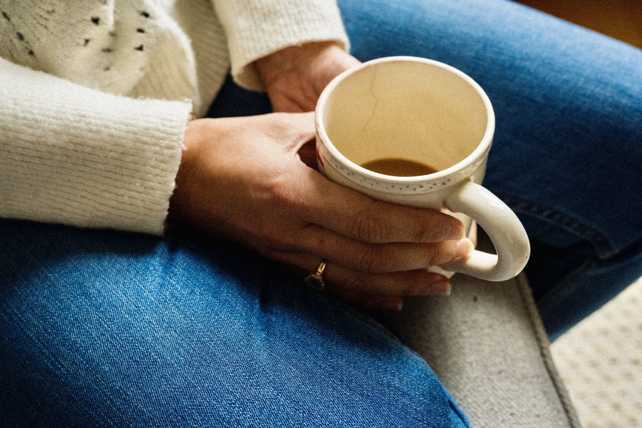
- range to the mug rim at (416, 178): 10.6 inches
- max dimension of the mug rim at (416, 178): 3.2 inches
